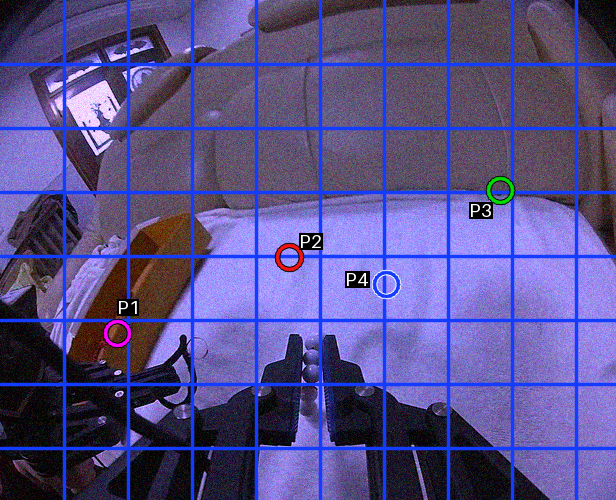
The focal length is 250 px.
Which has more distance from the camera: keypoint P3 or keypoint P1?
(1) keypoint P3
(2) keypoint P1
1
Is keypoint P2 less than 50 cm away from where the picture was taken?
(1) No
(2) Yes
2
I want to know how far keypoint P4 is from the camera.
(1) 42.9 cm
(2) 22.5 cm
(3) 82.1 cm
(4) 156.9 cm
2
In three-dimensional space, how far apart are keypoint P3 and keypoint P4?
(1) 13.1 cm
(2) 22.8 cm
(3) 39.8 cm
2
